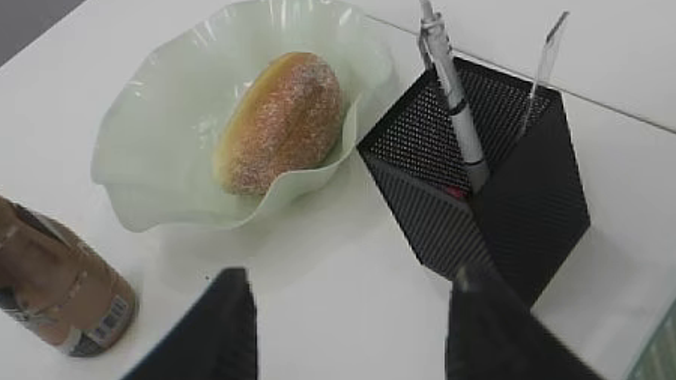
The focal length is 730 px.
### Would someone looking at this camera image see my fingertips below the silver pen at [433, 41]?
yes

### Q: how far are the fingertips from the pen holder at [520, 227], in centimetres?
24.2

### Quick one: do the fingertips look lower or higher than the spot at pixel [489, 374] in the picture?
higher

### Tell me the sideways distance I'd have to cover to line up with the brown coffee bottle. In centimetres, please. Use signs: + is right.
-17.4

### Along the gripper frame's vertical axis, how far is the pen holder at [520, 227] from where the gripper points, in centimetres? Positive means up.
-11.3

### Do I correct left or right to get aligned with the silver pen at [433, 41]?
right

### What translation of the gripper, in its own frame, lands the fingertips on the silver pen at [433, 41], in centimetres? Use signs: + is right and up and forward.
[4.7, -3.6, 24.7]

